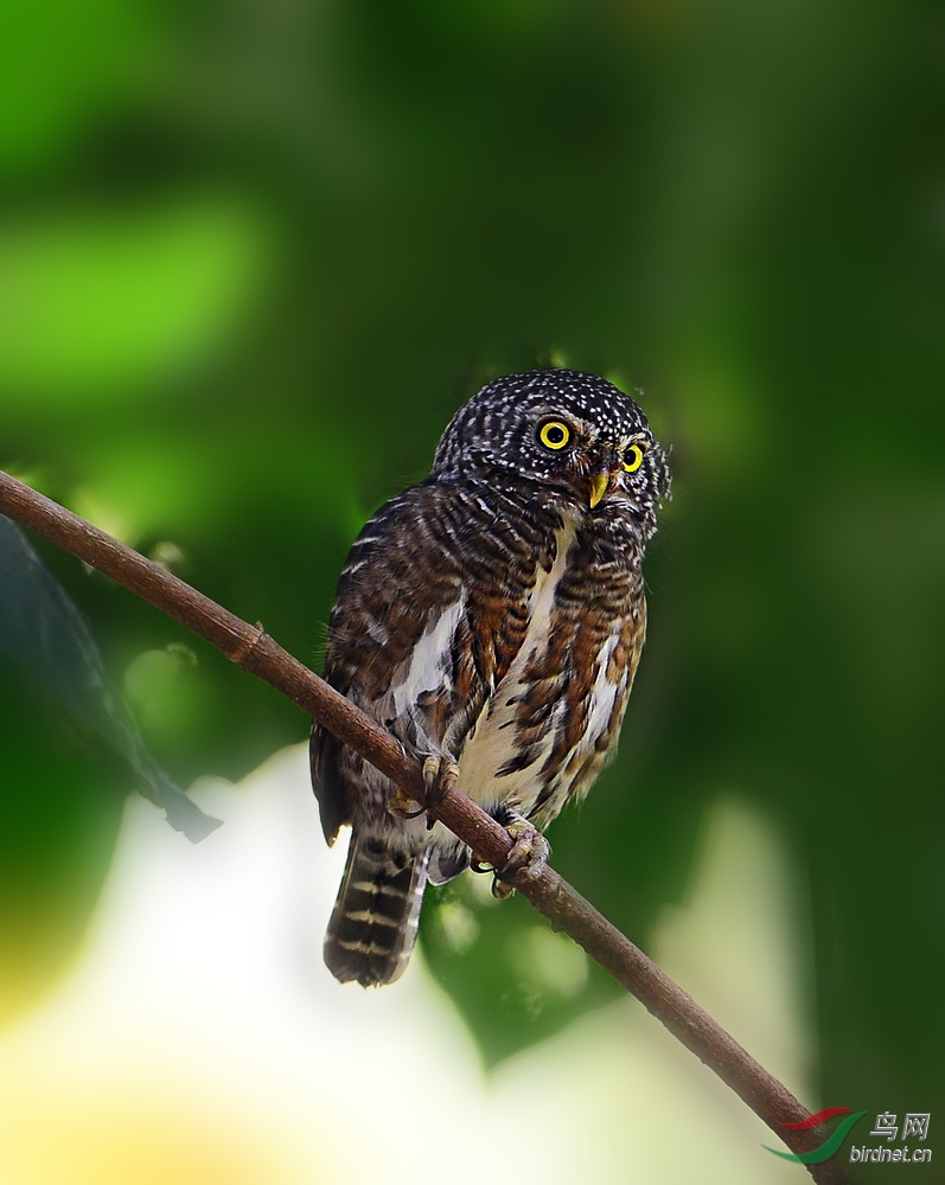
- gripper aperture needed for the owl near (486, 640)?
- Roughly 73 millimeters.
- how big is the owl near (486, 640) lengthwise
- I'd say 153 millimeters.
